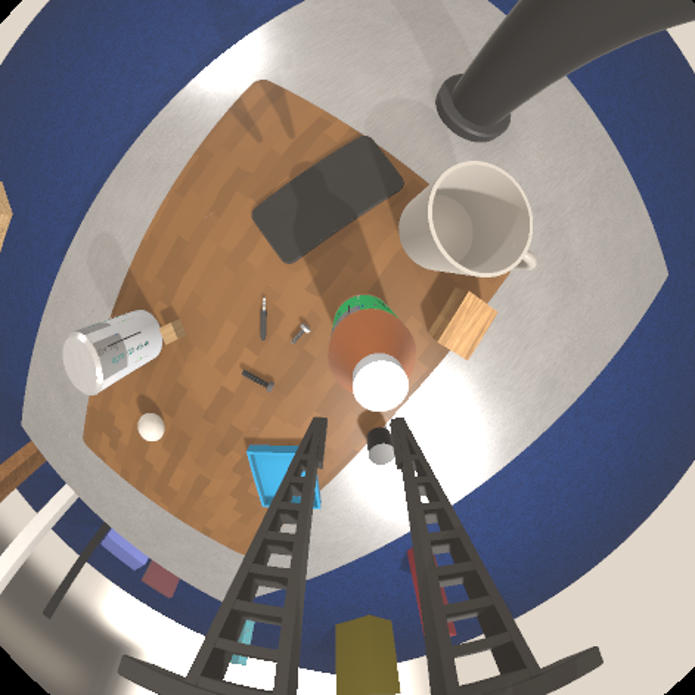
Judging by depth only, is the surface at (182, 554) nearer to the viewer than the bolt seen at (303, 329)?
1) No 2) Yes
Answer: 1)
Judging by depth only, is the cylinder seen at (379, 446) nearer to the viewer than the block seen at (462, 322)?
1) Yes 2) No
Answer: 2)
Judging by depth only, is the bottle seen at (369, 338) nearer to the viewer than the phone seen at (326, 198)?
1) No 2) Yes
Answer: 2)
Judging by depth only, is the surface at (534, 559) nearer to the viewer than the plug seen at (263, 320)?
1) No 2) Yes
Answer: 1)
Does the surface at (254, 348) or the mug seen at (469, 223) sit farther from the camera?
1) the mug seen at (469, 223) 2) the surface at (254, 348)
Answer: 2)
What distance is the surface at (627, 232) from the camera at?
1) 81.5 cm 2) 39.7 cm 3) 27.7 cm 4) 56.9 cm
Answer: 3)
